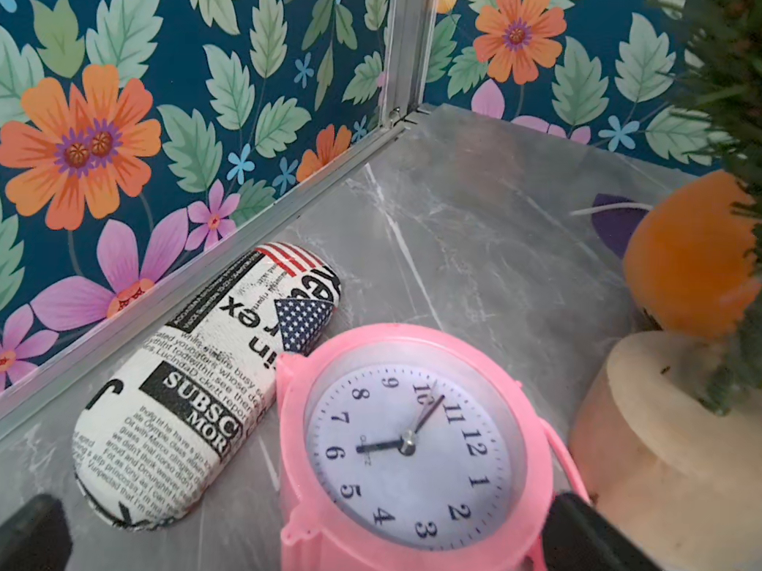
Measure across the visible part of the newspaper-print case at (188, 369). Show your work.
Actual size: about 6.3 cm
Edge pixels: (149, 337), (256, 425)
Size in pixels = sqrt((256 - 149)^2 + (425 - 337)^2) = 139 px
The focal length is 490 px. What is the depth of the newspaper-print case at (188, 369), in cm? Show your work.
Depth = focal length * actual size / size in pixels = 490 * 6.3 / 139 = 22.2 cm
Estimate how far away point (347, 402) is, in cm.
20.5
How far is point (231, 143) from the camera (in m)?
0.385
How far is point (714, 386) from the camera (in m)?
0.188
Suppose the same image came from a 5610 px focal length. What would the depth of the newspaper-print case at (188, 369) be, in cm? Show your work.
Depth = focal length * actual size / size in pixels = 5610 * 6.3 / 139 = 254.3 cm
